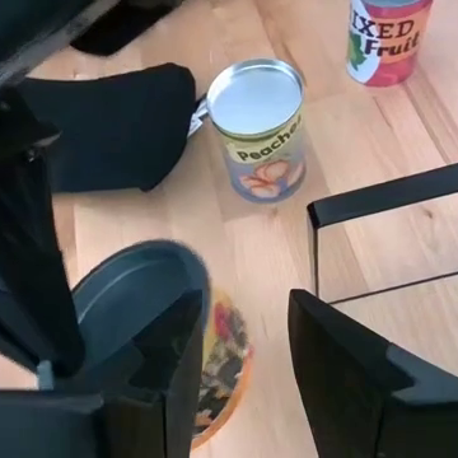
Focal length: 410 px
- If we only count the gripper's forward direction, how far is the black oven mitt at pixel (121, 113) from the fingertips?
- Estimated 0.328 metres.
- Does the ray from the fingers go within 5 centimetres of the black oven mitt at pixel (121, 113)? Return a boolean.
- False
